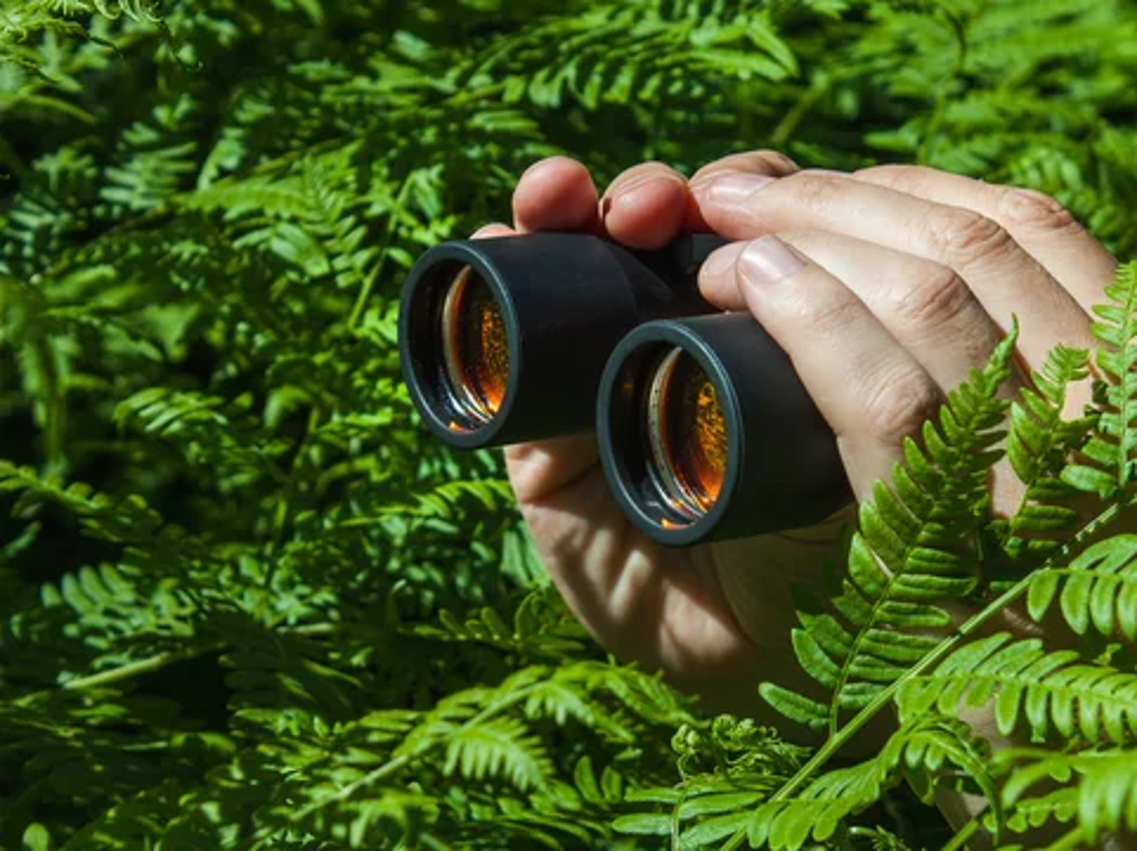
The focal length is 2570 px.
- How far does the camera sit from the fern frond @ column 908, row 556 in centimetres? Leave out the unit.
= 52.5
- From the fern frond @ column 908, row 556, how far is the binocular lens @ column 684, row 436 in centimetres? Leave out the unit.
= 9.6
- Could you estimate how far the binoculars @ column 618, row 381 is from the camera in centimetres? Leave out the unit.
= 59.4
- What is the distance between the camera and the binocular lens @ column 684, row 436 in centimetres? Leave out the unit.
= 60.6
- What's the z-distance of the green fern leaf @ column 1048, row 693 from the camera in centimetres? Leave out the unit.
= 49.9
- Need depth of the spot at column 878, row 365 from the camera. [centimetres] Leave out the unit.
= 55.7
